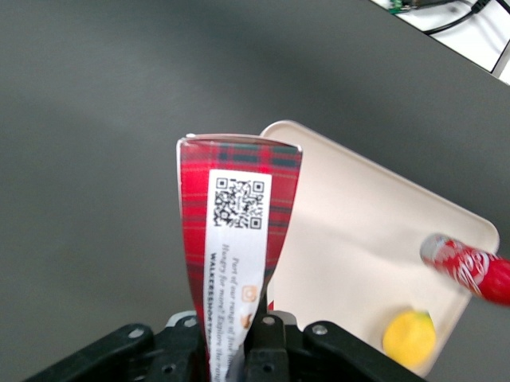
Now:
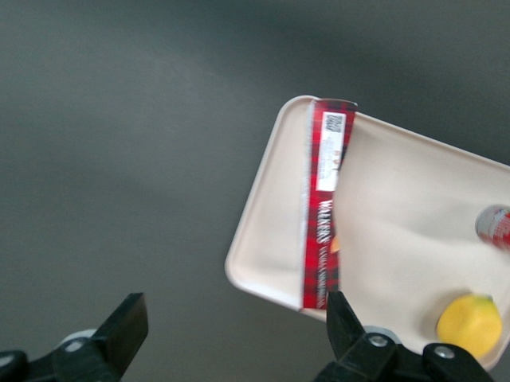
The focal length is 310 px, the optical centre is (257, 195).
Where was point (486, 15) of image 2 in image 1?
[437, 73]
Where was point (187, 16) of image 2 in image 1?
[177, 30]
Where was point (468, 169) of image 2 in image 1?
[417, 201]
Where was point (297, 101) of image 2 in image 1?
[278, 125]
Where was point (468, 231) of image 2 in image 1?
[414, 254]
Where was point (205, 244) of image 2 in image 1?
[174, 255]
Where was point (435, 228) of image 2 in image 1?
[387, 251]
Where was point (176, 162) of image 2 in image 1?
[152, 172]
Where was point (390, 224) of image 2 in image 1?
[350, 244]
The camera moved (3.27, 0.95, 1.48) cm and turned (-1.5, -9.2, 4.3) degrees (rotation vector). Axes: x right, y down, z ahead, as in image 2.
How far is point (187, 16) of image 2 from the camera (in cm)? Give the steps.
Match in image 1: (177, 30)
Lens distortion: small
Without the rotation = (177, 30) rotated by (1.5, 9.2, -4.3) degrees = (216, 29)
Shift in x = 216 − 187 = 29 px
Pixels from centre = 216 − 257 = -41 px
Depth = (focal length × move right − pixels from centre × move ahead) / shift = (310 × 3.27 − (-41) × 1.48) / 29 = (1013.7 − (-60.68)) / 29 = 1074.38 / 29 = 37.0 cm
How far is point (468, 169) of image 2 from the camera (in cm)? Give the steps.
Match in image 1: (417, 201)
Lens distortion: small
Without the rotation = (417, 201) rotated by (1.5, 9.2, -4.3) degrees = (486, 178)
Shift in x = 486 − 468 = 18 px
Pixels from centre = 486 − 257 = 229 px
Depth = (focal length × move right − pixels from centre × move ahead) / shift = (310 × 3.27 − 229 × 1.48) / 18 = (1013.7 − 338.92) / 18 = 674.78 / 18 = 37.5 cm
